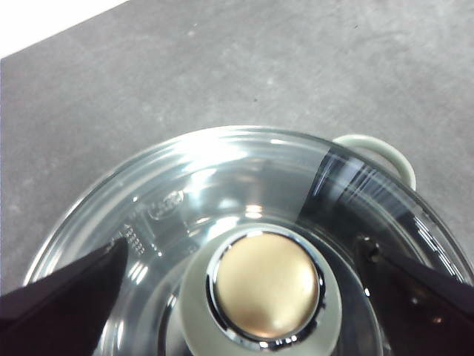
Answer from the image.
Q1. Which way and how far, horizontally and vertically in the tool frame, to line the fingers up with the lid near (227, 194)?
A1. Left by 1.1 cm, down by 2.9 cm.

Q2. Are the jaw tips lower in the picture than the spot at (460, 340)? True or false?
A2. False.

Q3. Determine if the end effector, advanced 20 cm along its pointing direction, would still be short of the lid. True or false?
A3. False.

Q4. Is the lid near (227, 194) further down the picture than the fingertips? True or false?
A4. False.

